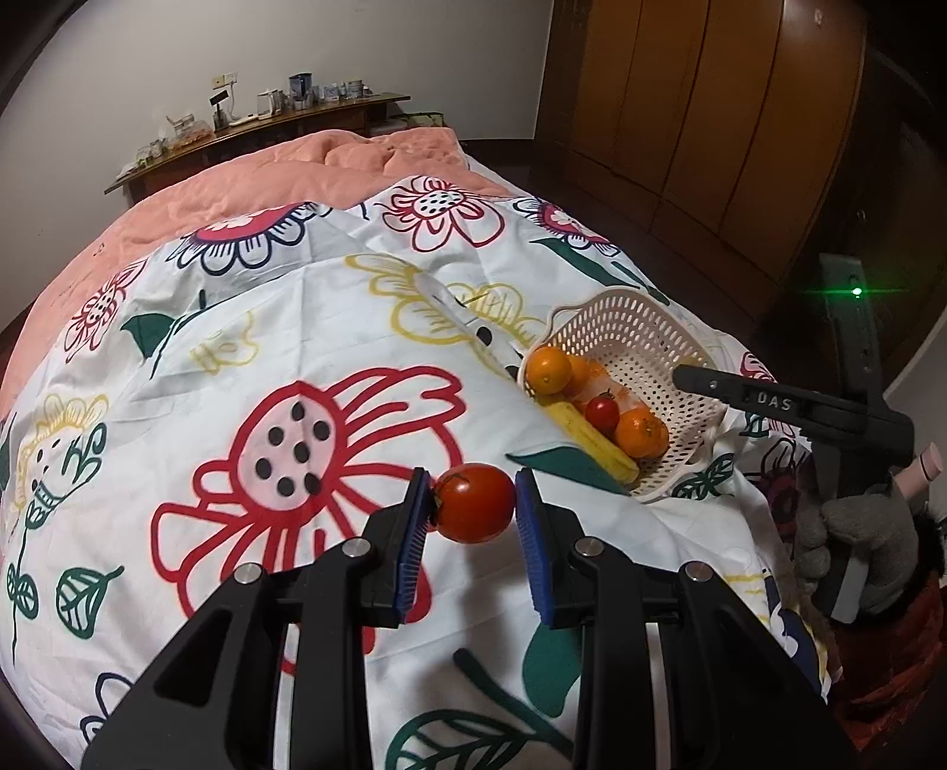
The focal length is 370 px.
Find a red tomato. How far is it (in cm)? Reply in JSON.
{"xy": [475, 504], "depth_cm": 11.5}
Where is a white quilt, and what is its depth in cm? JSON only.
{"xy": [296, 332], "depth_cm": 24.2}
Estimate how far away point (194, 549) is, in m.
0.139
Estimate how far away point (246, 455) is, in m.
0.182
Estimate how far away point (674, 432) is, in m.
0.312
